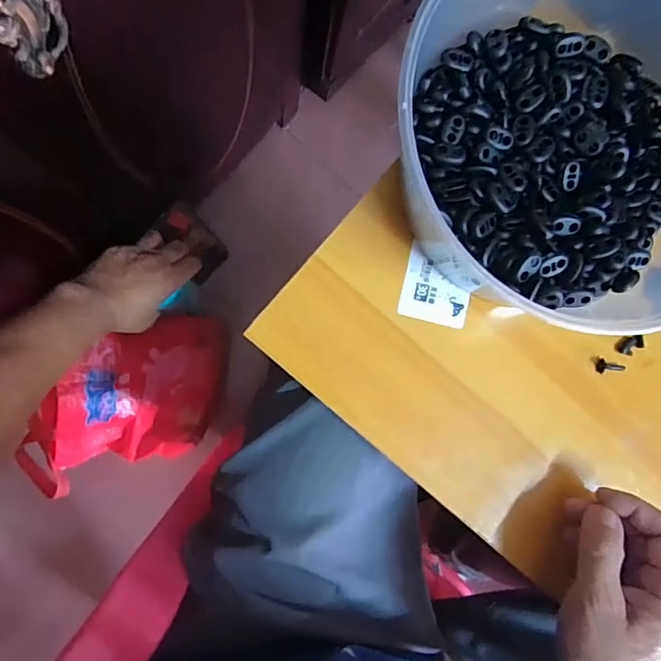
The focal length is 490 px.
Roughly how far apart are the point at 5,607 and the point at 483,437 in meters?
0.789

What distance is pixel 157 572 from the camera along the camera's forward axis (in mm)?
361

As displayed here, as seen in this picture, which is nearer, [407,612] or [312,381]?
[312,381]

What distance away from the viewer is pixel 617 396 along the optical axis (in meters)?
0.362

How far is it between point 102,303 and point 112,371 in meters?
0.188

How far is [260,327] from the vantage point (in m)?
0.336

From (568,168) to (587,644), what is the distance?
0.991ft

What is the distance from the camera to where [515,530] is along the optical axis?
0.347 m

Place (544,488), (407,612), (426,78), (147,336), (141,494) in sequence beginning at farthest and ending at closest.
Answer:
(141,494)
(147,336)
(407,612)
(544,488)
(426,78)

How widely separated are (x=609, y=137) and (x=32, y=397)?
44.9 centimetres

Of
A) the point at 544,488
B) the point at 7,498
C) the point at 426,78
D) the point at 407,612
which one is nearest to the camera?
the point at 426,78

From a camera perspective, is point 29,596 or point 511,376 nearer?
point 511,376

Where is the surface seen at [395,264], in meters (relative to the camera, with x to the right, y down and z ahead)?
(0.046, -0.047, 0.350)

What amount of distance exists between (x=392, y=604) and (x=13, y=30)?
19.21 inches

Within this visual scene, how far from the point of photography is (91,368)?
0.621m

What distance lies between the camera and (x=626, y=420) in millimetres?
365

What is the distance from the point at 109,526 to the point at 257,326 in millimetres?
690

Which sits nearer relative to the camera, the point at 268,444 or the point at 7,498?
the point at 268,444

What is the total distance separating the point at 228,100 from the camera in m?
0.601

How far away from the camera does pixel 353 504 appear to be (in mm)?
380

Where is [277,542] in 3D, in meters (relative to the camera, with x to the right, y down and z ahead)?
(-0.038, 0.155, 0.358)

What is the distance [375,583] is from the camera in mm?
404

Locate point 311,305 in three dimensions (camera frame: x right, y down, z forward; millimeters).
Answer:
(-13, -17, 340)
